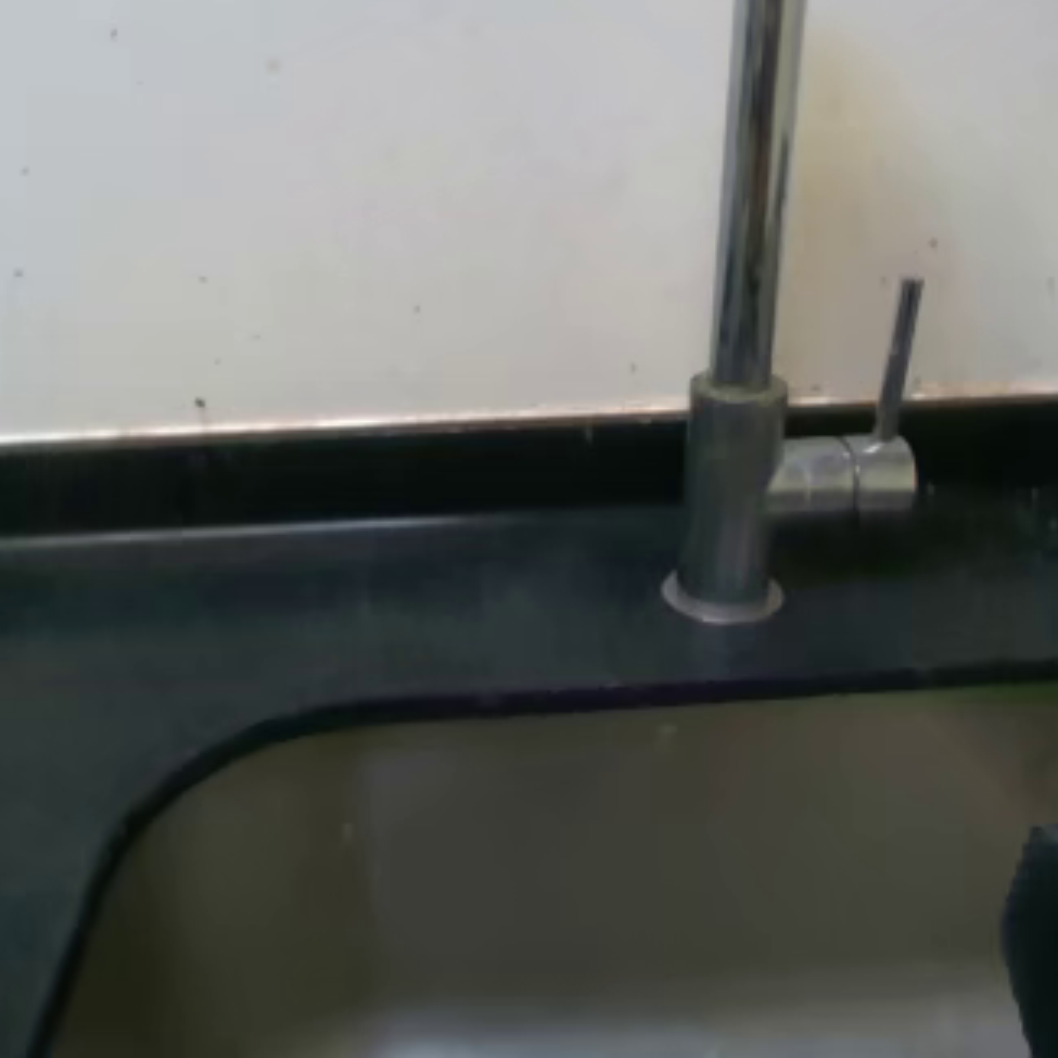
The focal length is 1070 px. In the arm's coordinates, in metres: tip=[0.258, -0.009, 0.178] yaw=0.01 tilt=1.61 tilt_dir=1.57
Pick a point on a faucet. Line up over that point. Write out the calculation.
Faucet: at (760, 476)
Spot straight below the gripper: below the picture
Offset right in the picture ≈ 0.089 m
Offset up in the picture ≈ 0.289 m
Picture right, in the arm's axes = (cos(yaw), sin(yaw)) = (cos(0.01), sin(0.01)) = (1.000, 0.010)
Picture up, in the arm's axes = (-sin(yaw), cos(yaw)) = (-0.010, 1.000)
Move = offset right * picture right + offset up * picture up = 0.089 * (1.000, 0.010) + 0.289 * (-0.010, 1.000) = (0.086, 0.290) m
Goal = tip + move = (0.258, -0.009) + (0.086, 0.290) = (0.344, 0.281) m
Distance to move = sqrt(0.086^2 + 0.290^2) = 0.302 m
Lined up before the move (within 0.02 m)? 0.302 >= 0.02, so no
